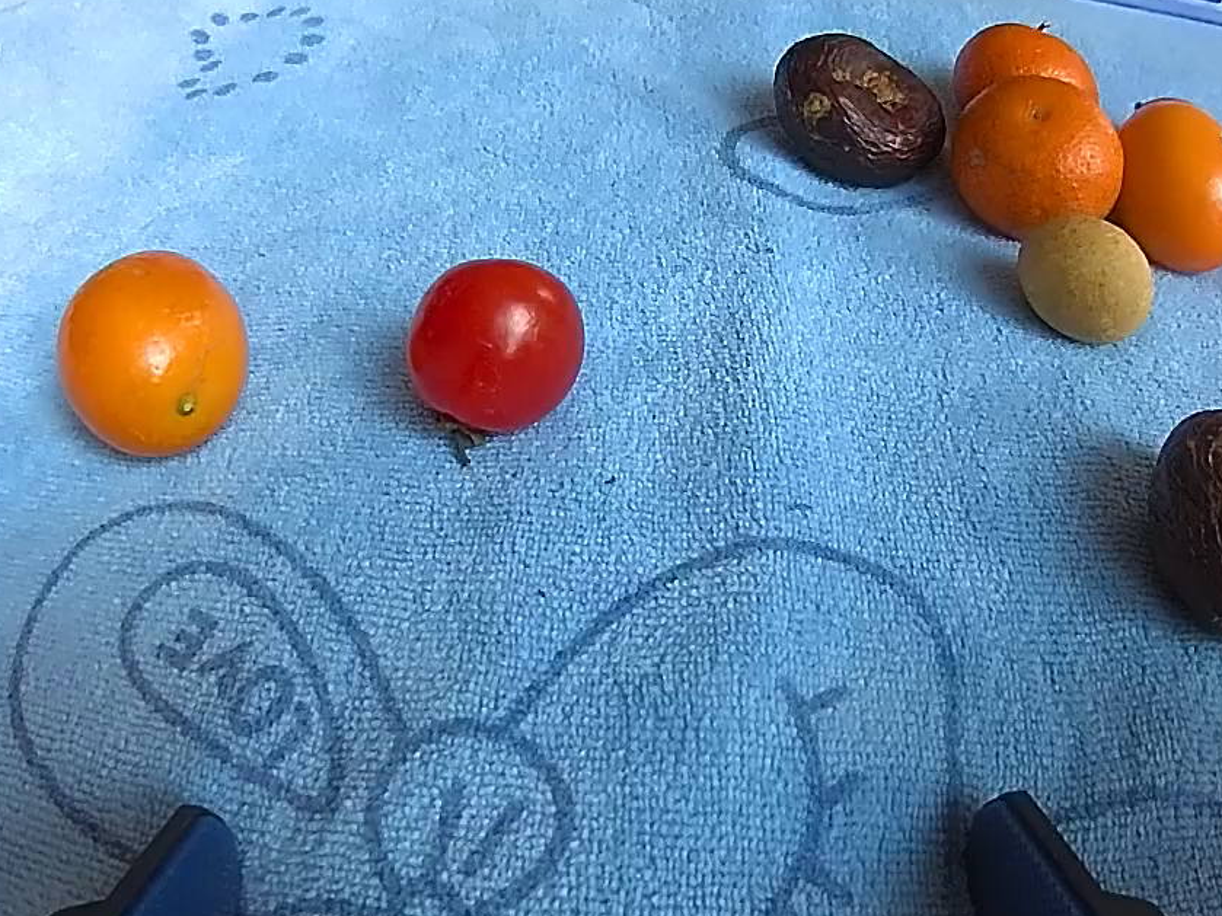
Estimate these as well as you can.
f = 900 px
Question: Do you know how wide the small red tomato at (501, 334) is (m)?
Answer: Around 0.027 m across.

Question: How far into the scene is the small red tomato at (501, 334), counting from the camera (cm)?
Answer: 13.4 cm from the camera.

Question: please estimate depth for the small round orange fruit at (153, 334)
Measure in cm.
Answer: 13.6 cm.

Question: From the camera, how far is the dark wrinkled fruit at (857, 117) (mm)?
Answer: I'd say 176 mm.

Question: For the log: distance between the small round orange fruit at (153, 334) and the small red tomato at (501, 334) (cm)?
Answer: Around 6.1 cm, point to point.

